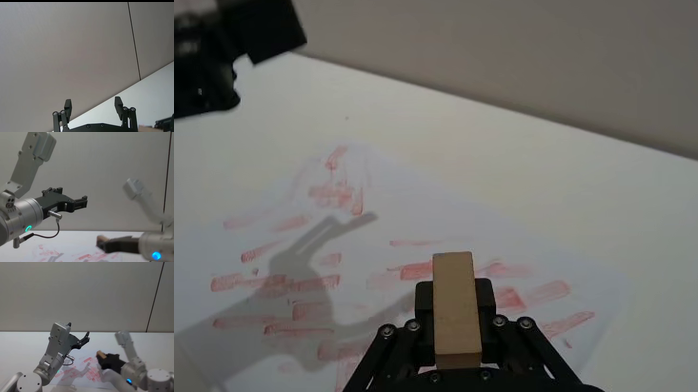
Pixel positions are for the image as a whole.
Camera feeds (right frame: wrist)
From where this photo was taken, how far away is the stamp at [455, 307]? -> Approximately 14.7 cm.
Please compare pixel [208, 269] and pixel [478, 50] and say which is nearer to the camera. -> Pixel [208, 269] is closest.
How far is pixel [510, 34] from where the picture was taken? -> Close to 36.2 cm.
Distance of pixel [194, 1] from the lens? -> 61.8 cm.
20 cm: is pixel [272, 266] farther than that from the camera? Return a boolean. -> true
